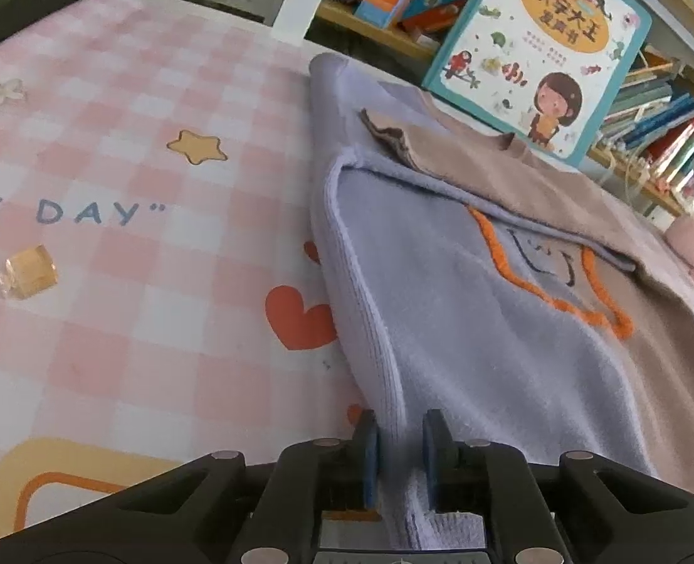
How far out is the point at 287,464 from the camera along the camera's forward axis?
0.09 meters

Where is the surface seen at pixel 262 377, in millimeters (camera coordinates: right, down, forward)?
(-31, 34, 167)

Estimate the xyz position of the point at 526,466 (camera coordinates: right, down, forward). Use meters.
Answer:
(0.035, 0.037, 0.083)

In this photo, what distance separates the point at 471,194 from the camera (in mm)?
312

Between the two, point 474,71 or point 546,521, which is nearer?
point 546,521

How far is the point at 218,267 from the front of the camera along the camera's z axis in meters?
0.20

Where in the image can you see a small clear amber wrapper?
(27, 274)

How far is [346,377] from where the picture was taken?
0.598ft

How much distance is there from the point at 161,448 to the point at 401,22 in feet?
1.96

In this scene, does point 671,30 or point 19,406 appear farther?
point 671,30

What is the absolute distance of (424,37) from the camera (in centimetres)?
52.0

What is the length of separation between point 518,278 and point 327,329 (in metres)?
0.13

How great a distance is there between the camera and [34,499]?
0.10 metres

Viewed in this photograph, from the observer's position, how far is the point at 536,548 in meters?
0.06

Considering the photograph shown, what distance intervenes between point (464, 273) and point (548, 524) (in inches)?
7.41

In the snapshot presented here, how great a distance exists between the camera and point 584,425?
18.3cm

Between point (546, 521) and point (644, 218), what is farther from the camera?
point (644, 218)

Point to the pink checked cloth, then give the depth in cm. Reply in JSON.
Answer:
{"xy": [88, 126], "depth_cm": 22.2}
